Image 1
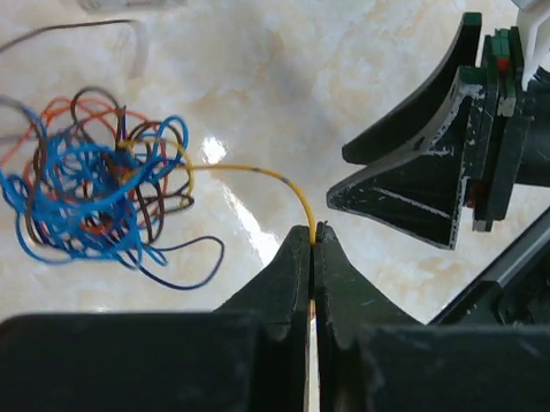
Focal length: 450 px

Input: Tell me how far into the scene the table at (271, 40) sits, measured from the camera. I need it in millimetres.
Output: 342
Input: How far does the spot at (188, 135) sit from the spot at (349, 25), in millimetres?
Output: 173
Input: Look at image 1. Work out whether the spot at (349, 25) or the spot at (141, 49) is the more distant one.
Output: spot at (349, 25)
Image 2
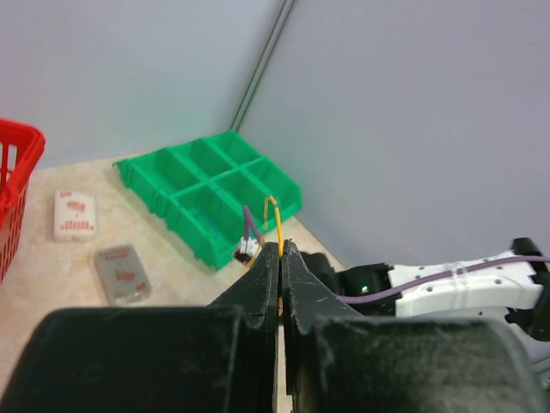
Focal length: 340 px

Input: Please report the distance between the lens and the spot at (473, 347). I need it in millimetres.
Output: 31
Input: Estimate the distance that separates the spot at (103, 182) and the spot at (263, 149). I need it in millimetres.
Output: 489
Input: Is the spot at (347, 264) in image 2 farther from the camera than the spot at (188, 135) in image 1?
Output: yes
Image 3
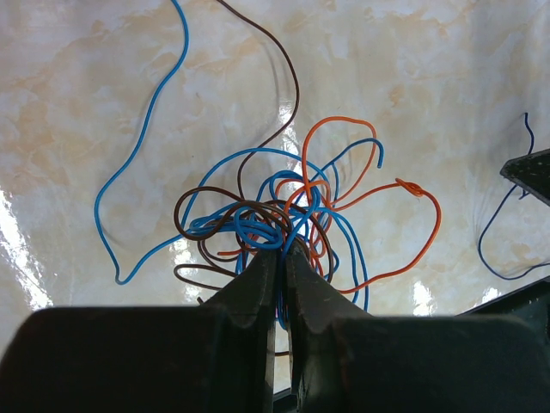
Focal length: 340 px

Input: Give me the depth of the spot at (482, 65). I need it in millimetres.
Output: 265
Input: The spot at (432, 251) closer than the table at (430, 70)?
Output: no
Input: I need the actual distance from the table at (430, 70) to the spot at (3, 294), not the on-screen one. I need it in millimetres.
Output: 313
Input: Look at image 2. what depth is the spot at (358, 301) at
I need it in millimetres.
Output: 433
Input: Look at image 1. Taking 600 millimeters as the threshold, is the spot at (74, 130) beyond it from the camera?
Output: no
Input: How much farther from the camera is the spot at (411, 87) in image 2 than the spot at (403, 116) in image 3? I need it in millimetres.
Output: 507
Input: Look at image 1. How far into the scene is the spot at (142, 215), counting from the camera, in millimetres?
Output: 300
